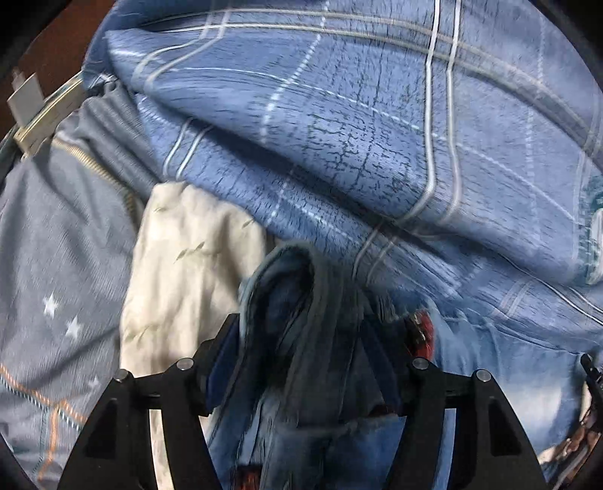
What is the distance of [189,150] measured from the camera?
132 mm

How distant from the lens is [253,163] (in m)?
0.134

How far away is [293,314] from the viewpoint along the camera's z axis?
11.8 cm

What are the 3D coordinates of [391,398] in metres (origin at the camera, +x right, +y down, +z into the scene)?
(0.031, 0.048, 0.065)

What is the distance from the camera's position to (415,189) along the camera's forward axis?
10.2 cm

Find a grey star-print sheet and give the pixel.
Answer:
(64, 264)

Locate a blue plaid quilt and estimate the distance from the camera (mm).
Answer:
[358,124], 103 mm

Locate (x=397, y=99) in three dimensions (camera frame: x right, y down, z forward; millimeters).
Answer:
(56, -93, 102)

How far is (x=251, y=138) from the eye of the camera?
0.114 meters

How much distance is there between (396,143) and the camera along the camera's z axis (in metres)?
0.102

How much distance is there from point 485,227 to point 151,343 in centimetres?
19.1

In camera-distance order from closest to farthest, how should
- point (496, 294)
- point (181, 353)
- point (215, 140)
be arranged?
point (181, 353), point (215, 140), point (496, 294)

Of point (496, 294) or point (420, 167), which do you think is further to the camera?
point (496, 294)

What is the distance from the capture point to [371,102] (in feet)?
0.338

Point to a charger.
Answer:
(34,109)

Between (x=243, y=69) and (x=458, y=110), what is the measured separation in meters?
0.134

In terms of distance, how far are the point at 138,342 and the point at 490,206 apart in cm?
20.8

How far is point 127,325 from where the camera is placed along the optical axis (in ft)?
0.304

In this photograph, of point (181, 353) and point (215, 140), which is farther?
point (215, 140)

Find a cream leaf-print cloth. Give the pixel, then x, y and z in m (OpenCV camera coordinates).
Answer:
[189, 271], at (-0.057, 0.006, 0.108)

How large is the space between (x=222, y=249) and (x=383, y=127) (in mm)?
109
